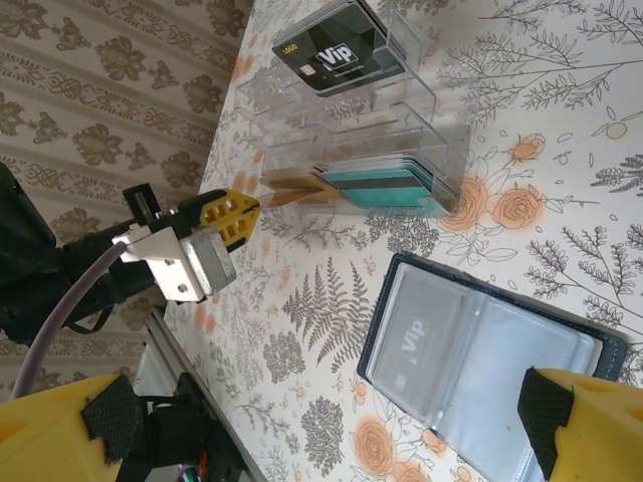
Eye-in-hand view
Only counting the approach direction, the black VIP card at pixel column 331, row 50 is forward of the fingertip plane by 210mm.
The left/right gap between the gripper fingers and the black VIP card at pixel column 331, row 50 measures 5mm to the right.
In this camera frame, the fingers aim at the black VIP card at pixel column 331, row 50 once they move up.
